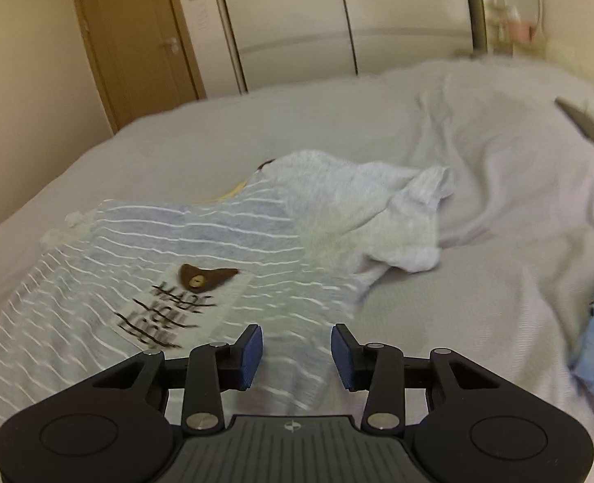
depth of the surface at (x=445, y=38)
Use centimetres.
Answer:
145.6
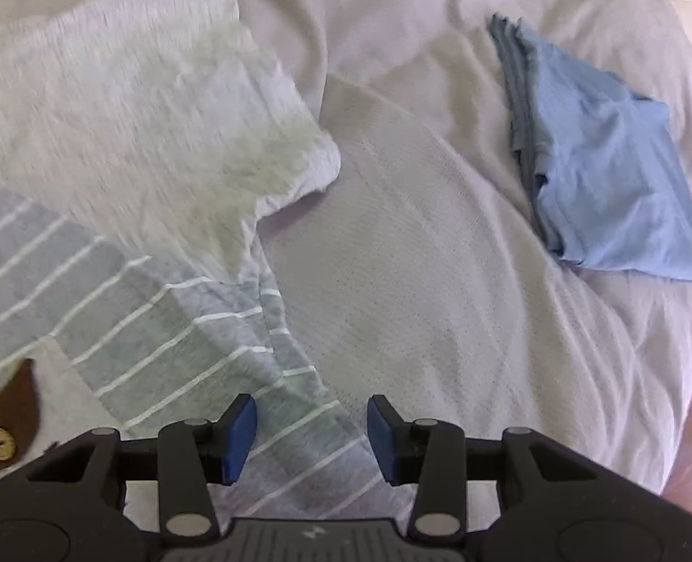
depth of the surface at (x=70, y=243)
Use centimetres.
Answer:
16.4
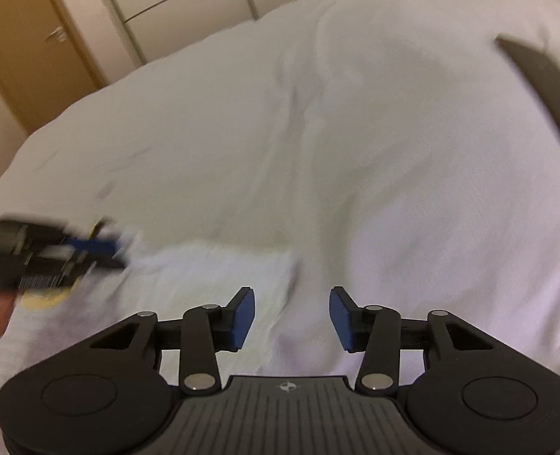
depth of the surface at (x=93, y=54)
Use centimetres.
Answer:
120.3
